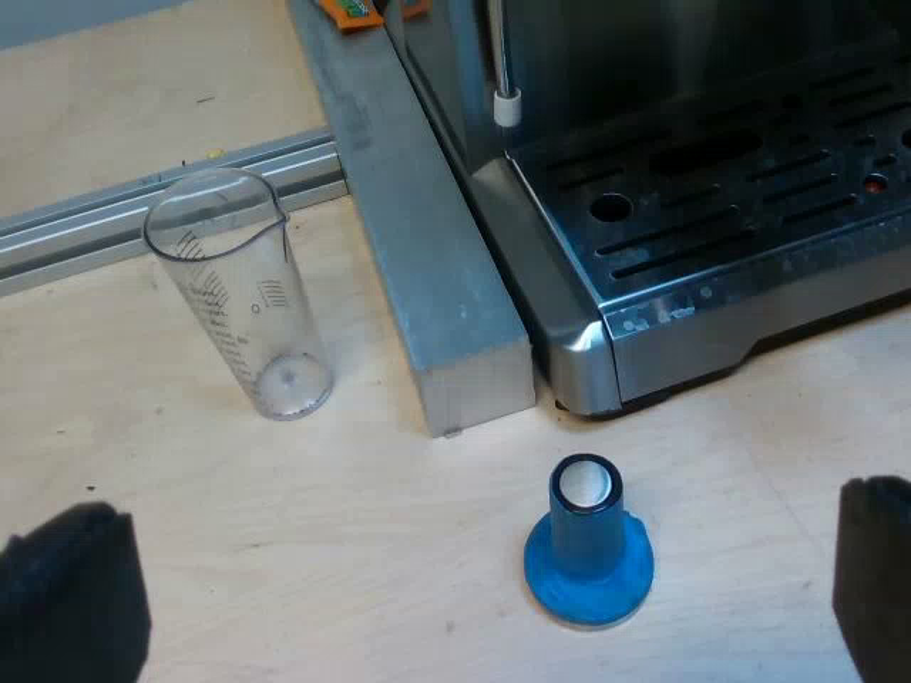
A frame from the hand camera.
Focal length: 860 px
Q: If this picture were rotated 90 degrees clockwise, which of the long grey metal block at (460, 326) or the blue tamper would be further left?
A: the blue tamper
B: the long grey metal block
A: A: the blue tamper
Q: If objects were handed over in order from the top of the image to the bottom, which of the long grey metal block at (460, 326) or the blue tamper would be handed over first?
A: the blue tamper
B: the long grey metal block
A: B: the long grey metal block
